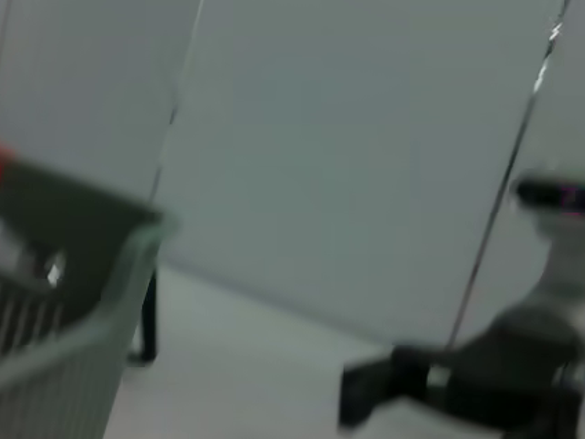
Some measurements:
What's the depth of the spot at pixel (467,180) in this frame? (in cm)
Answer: The spot at pixel (467,180) has a depth from the camera of 94.3 cm.
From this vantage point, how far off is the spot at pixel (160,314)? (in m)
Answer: The range from the camera to the spot at pixel (160,314) is 0.844 m.
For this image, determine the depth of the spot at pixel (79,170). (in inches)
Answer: Looking through the camera, the spot at pixel (79,170) is about 32.0 in away.
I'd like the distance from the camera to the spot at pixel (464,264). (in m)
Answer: The spot at pixel (464,264) appears at a camera distance of 0.952 m.
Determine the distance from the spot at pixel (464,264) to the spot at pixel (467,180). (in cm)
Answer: From the spot at pixel (464,264) to the spot at pixel (467,180) it is 9.3 cm.
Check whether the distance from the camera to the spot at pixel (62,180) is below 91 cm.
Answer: Yes
